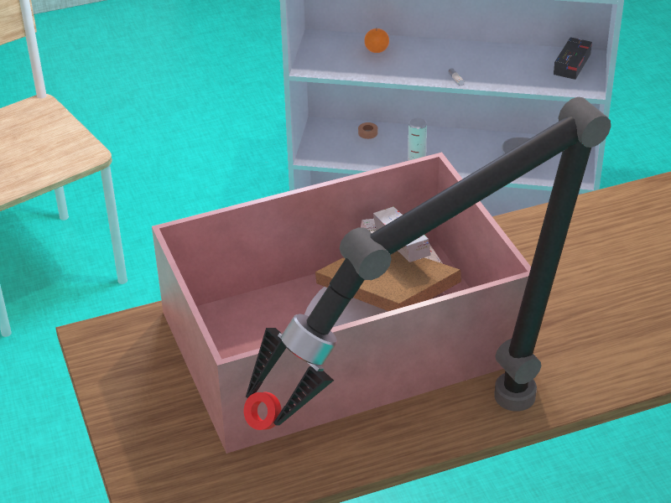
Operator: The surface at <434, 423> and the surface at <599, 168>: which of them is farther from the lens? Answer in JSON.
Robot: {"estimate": "surface at <599, 168>"}
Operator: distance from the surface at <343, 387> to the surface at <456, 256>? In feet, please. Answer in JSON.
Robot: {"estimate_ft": 1.5}
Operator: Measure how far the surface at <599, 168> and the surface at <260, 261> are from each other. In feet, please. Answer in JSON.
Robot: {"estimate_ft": 4.8}
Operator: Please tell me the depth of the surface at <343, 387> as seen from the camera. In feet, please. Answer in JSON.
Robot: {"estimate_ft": 8.1}
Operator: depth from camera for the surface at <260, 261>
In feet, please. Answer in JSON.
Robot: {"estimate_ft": 9.0}
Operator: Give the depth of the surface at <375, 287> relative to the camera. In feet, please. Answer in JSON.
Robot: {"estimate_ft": 8.5}
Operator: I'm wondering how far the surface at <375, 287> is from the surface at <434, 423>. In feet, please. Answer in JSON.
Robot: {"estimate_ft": 0.9}
